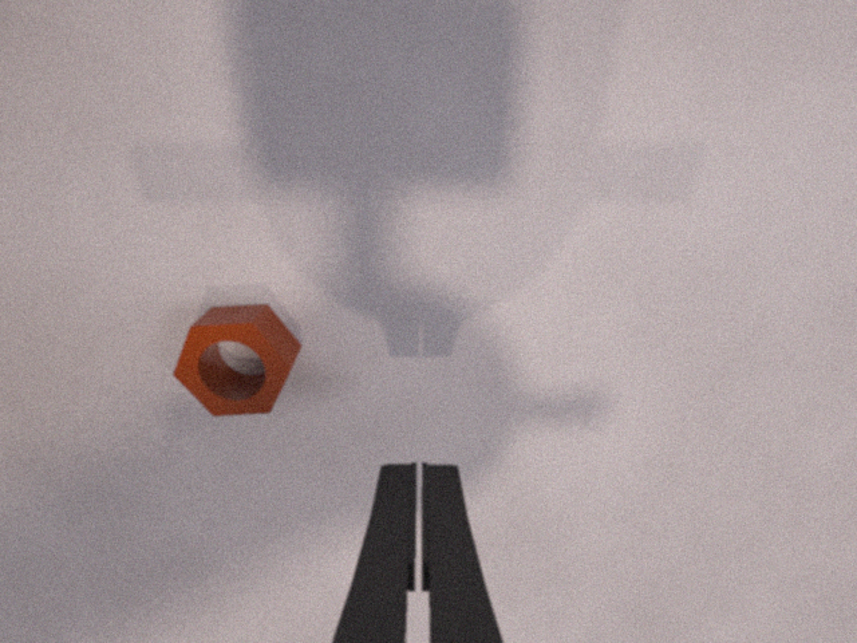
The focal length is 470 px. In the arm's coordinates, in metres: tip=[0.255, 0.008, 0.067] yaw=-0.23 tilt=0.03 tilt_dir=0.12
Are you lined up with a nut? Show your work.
Nut: at (220, 377)
Spot straight below the gripper: (417, 391)
Gap right in the image ≈ -0.053 m
Gap up in the image ≈ 0.008 m
Image right, in the arm's axes = (cos(yaw), sin(yaw)) = (cos(-0.23), sin(-0.23)) = (0.974, -0.228)
Image up, in the arm's axes = (-sin(yaw), cos(yaw)) = (0.228, 0.974)
Move = gap right * image right + gap up * image up = -0.053 * (0.974, -0.228) + 0.008 * (0.228, 0.974) = (-0.050, 0.020) m
Goal = tip + move = (0.255, 0.008) + (-0.050, 0.020) = (0.205, 0.028) m
Length of the move = sqrt((-0.050)^2 + 0.020^2) = 0.054 m
Lined up (within 0.02 m)? 0.054 >= 0.02, so no
